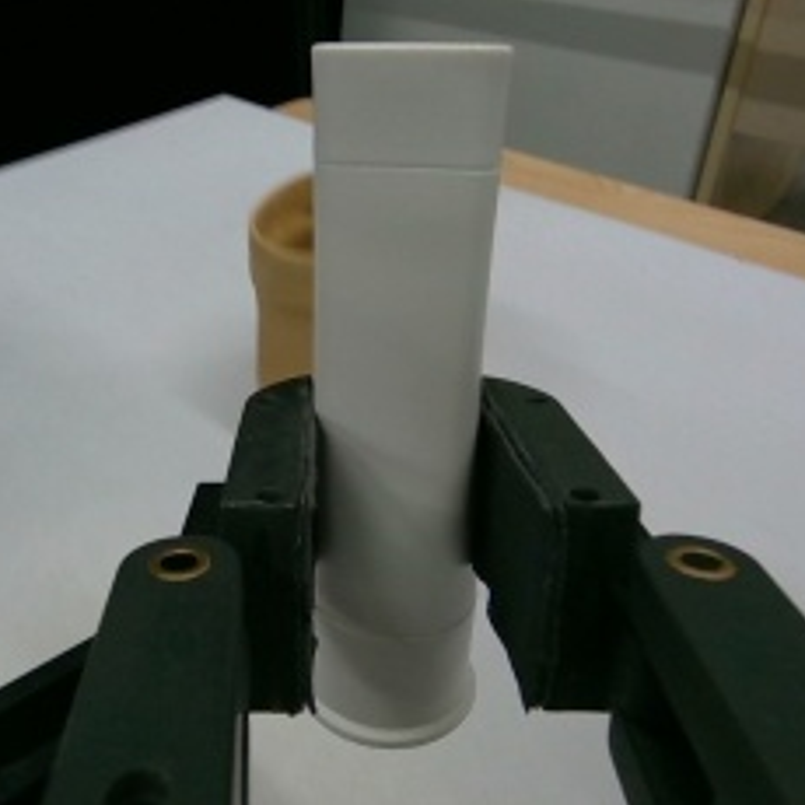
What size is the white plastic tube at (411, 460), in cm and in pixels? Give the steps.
Physical span ≈ 8.1 cm
Edges: (411, 47), (411, 743)
Apparent span = 743 − 47 = 696 px
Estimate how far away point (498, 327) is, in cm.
33.4
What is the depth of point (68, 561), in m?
0.238
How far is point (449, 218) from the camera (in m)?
0.078
